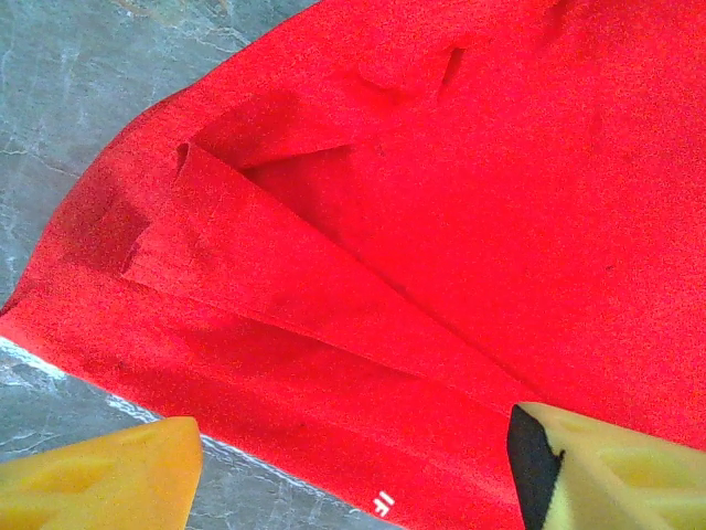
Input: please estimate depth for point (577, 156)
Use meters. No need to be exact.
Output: 0.20 m
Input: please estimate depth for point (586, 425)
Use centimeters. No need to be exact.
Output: 7 cm
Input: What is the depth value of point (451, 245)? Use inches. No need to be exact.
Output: 7 in
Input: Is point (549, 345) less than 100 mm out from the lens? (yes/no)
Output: No
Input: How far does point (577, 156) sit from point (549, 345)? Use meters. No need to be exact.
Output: 0.09 m
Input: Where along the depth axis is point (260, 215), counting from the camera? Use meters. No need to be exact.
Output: 0.16 m
